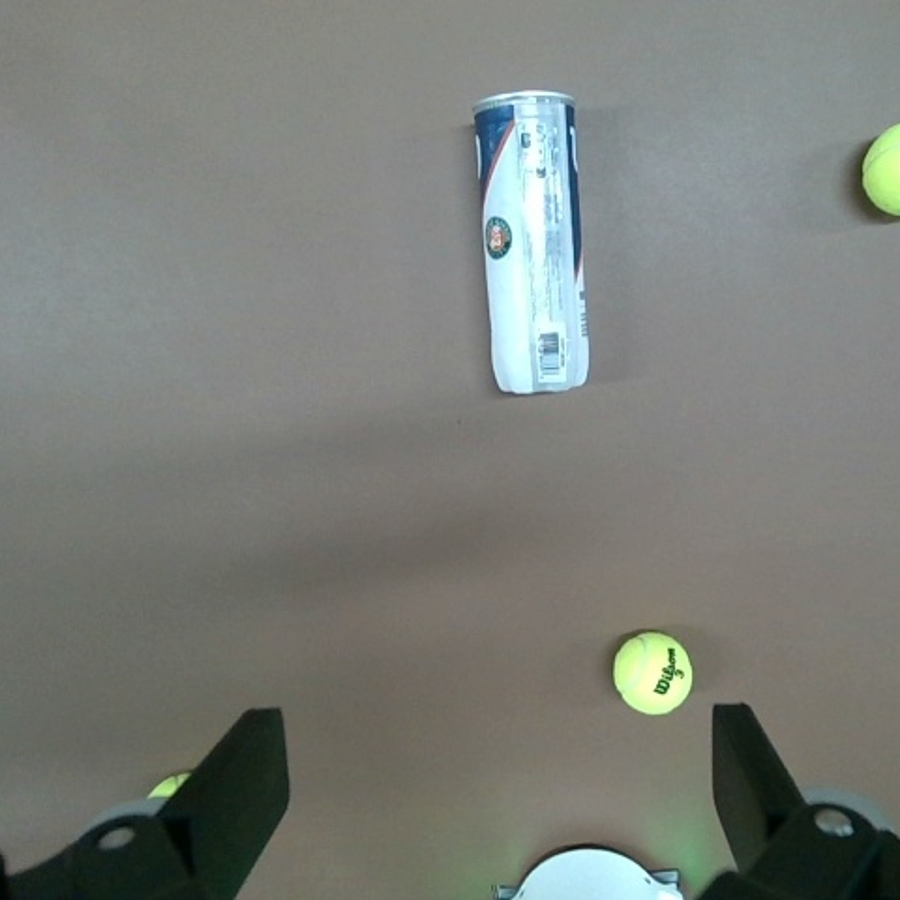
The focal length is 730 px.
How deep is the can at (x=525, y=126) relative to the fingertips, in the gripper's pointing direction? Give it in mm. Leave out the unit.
368
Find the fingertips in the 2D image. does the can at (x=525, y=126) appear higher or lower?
higher
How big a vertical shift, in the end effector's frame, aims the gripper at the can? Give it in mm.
245 up
